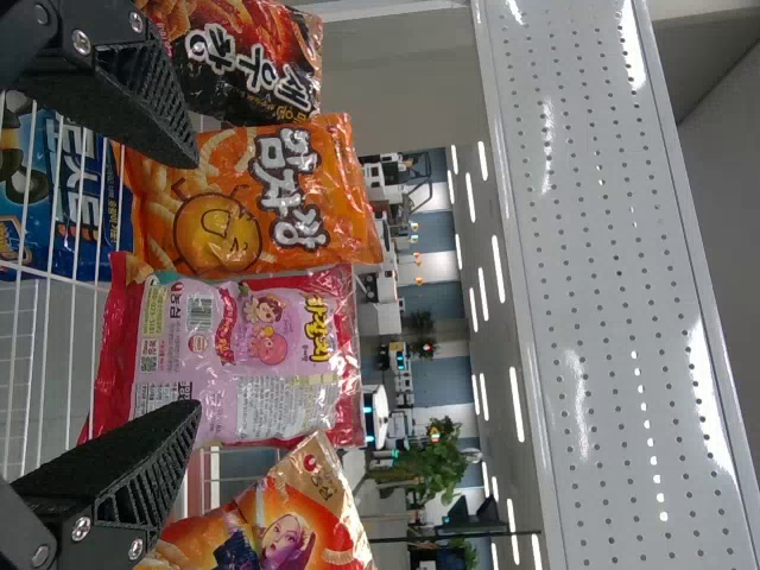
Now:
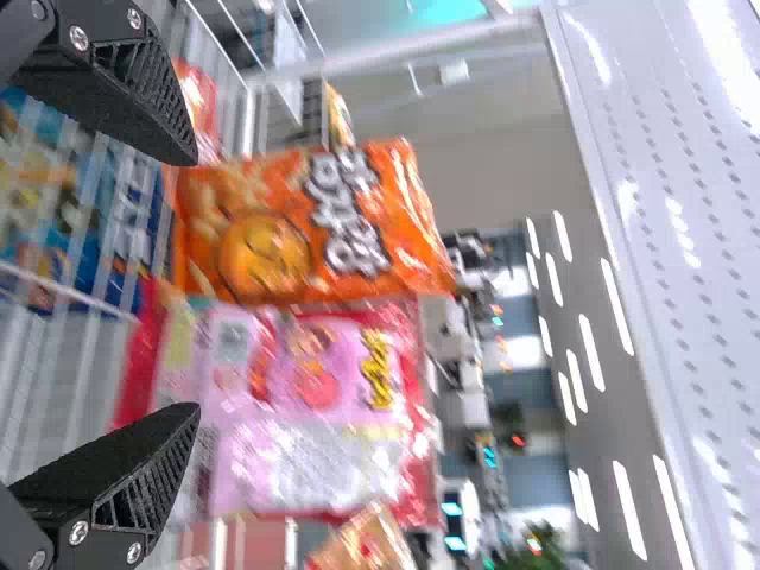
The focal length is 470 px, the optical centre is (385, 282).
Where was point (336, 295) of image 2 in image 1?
[282, 266]
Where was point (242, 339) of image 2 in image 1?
[208, 309]
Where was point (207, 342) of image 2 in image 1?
[178, 313]
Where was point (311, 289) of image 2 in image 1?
[260, 262]
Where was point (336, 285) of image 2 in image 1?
[282, 259]
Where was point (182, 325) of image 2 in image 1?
[154, 299]
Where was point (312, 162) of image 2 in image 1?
[259, 145]
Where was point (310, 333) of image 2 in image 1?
[264, 303]
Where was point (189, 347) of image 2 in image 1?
[163, 318]
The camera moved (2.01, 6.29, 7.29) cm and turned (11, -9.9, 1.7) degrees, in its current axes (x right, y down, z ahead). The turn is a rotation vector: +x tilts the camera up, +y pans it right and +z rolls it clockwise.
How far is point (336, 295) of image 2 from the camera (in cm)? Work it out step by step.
Match in image 1: (282, 266)
Lens distortion: small
Without the rotation = (282, 266) rotated by (-11, 9.9, -1.7) degrees = (365, 358)
Disparity in y = 358 - 295 = 63 px
Pixels from centre = 358 - 282 = 76 px
Depth = (focal length × move down - pixels from centre × move ahead) / disparity = (470 × 6.29 - 76 × 7.29) / 63 = (2956.3 - 554.04) / 63 = 2402.26 / 63 = 38.1 cm
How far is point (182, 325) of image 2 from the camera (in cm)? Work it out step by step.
Match in image 1: (154, 299)
Lens distortion: small
Without the rotation = (154, 299) rotated by (-11, 9.9, -1.7) degrees = (245, 393)
Disparity in y = 393 - 325 = 68 px
Pixels from centre = 393 - 282 = 111 px
Depth = (focal length × move down - pixels from centre × move ahead) / disparity = (470 × 6.29 - 111 × 7.29) / 68 = (2956.3 - 809.19) / 68 = 2147.11 / 68 = 31.6 cm
